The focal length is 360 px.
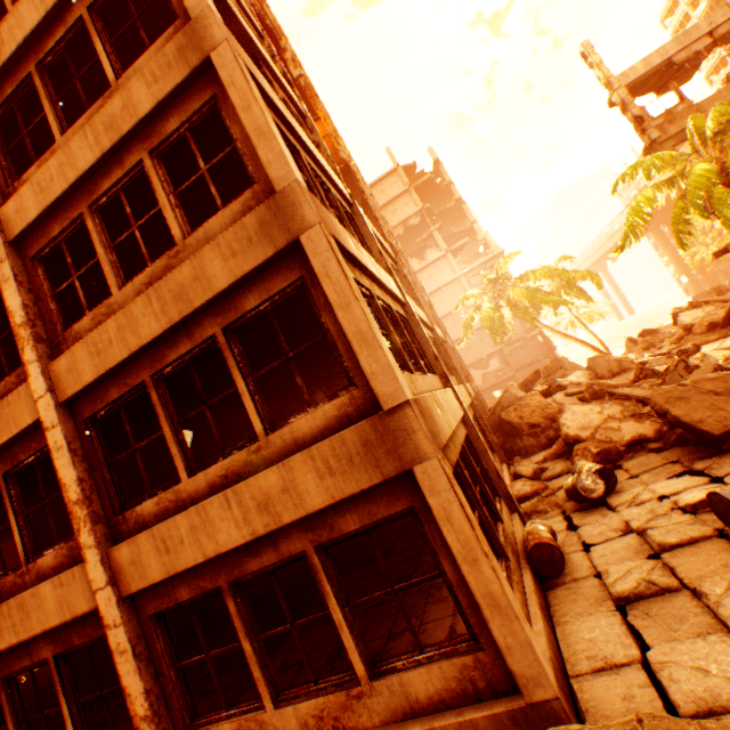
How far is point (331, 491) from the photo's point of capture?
418 cm

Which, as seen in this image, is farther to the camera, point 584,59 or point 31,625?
point 584,59

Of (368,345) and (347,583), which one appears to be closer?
(368,345)

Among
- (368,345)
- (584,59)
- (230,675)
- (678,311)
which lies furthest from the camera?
(678,311)

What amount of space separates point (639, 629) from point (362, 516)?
3409 millimetres

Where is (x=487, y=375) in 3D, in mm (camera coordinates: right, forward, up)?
(13458, 40062, -1189)

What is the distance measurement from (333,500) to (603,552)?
15.4ft

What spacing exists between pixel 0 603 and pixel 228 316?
6.44 metres

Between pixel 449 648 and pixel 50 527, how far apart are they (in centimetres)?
1560

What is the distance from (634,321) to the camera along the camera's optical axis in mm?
76250

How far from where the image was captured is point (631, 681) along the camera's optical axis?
3.62m

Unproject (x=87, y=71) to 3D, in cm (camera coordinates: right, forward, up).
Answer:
(-458, 602, 484)

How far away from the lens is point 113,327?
5340 mm

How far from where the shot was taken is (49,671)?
1512 cm

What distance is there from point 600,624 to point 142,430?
1045 centimetres

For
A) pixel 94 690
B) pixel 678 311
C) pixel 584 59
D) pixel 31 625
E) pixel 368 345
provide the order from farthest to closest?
pixel 678 311
pixel 584 59
pixel 94 690
pixel 31 625
pixel 368 345

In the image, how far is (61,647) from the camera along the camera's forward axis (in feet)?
18.5

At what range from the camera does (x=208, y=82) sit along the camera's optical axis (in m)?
5.12

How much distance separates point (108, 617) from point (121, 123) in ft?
23.4

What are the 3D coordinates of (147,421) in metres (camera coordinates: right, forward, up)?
(-5.54, 9.30, -1.44)

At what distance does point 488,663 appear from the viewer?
3725 millimetres

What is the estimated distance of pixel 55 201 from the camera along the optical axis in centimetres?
585
